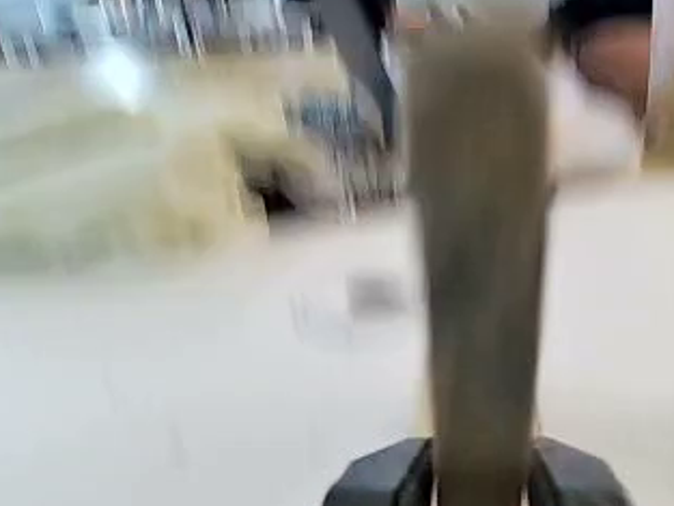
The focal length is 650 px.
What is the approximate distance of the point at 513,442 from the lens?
0.077m

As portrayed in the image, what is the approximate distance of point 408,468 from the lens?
8.3cm

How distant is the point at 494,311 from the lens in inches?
2.84

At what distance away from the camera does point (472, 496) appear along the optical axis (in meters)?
0.079

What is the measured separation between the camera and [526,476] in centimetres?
7.8

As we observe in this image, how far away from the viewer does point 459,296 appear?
0.237 ft

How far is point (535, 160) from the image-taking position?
6.8cm

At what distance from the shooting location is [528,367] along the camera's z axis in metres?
0.075
